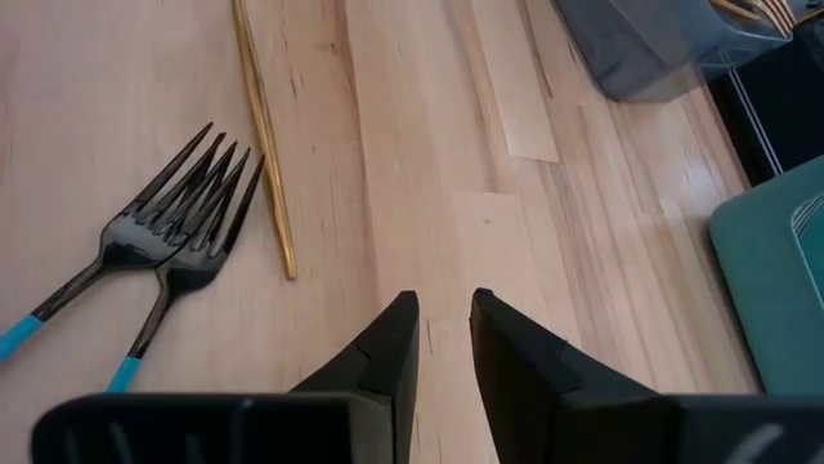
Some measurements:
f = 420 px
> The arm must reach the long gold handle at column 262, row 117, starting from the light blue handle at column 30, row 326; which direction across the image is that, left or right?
right
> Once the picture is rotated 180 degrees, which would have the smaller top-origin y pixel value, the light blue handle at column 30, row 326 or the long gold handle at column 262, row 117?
the light blue handle
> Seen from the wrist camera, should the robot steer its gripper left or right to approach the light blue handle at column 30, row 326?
left
